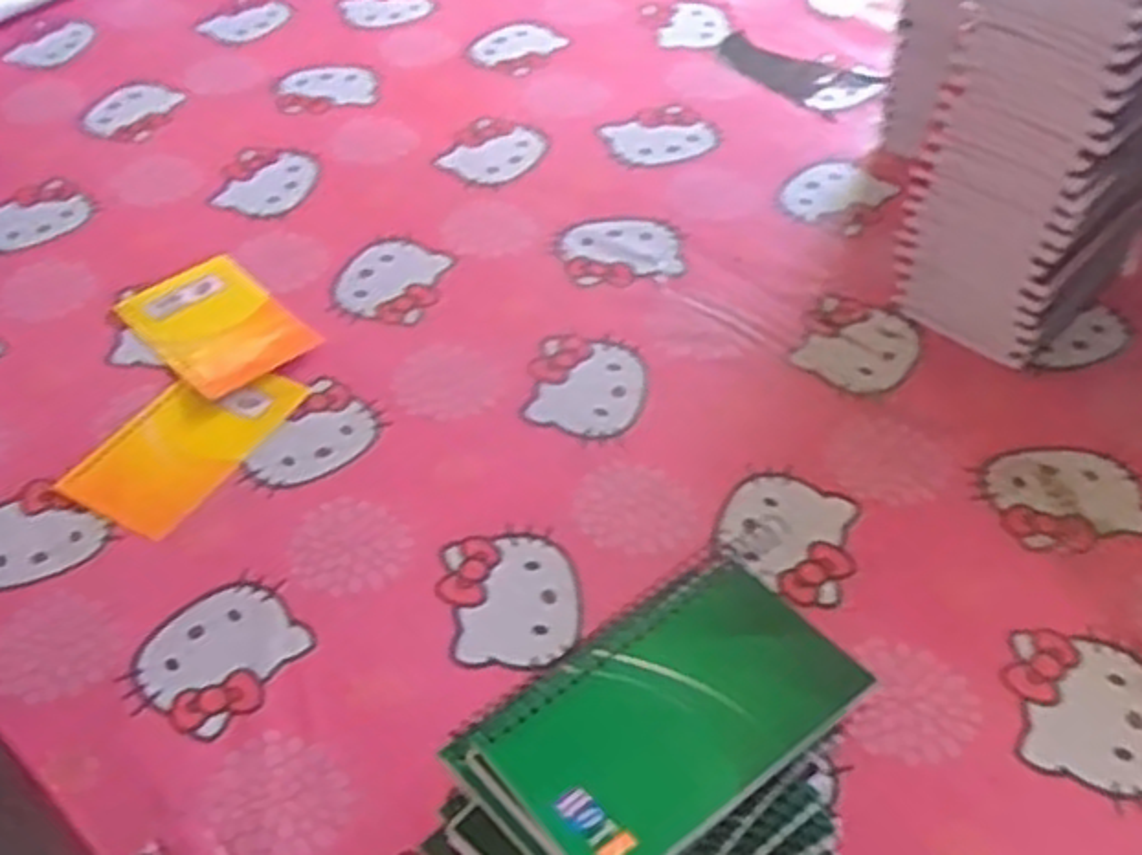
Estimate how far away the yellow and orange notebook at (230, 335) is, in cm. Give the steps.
Edge pixels: (114, 309), (321, 341)
Real span ≈ 13.3 cm
Span in pixels = √((321 - 114)² + (341 - 309)²) = 209 px
Focal length ≈ 1180 px
Distance = focal length × real span / span in pixels = 1180 × 13.3 / 209 = 75.1 cm
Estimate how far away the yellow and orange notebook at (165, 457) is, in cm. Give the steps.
Edge pixels: (104, 517), (275, 374)
Real span ≈ 12.9 cm
Span in pixels = √((275 - 104)² + (517 - 374)²) = 223 px
Distance = focal length × real span / span in pixels = 1180 × 12.9 / 223 = 68.3 cm
